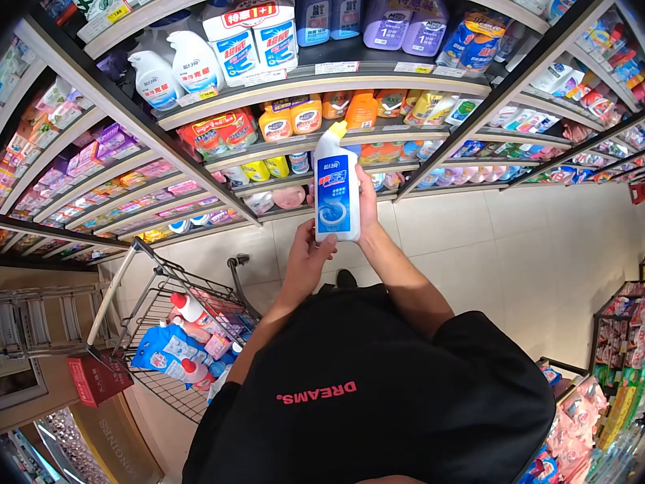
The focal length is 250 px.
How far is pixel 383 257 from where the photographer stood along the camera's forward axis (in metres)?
0.439

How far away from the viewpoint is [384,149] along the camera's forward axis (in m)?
0.962

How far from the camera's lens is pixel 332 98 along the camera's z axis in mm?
669

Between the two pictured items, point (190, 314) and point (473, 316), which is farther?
point (190, 314)

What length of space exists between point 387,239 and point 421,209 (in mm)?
1351

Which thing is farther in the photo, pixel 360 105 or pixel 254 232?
pixel 254 232

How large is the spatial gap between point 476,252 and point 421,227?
1.666 feet

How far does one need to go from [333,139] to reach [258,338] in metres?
0.389

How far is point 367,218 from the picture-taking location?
0.438 m

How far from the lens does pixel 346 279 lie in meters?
1.497

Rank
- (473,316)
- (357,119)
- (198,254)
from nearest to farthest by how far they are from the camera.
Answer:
(473,316) < (357,119) < (198,254)

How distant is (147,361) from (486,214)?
2274 millimetres

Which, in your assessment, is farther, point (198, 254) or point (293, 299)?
point (198, 254)

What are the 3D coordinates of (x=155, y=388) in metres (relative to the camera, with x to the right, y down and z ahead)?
(-0.636, 0.542, 0.654)

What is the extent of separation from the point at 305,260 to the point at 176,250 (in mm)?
1514

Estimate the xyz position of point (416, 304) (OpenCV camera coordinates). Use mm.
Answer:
(163, 109, 400)

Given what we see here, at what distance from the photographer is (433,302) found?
1.308 ft

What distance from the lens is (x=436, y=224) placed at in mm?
1655

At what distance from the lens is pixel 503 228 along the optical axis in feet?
5.040

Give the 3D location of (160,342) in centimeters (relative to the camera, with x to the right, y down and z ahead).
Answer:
(-58.9, 35.8, 70.7)

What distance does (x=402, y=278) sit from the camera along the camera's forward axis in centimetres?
42.6

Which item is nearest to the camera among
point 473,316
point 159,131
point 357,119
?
point 473,316

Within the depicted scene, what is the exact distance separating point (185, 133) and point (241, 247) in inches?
41.57
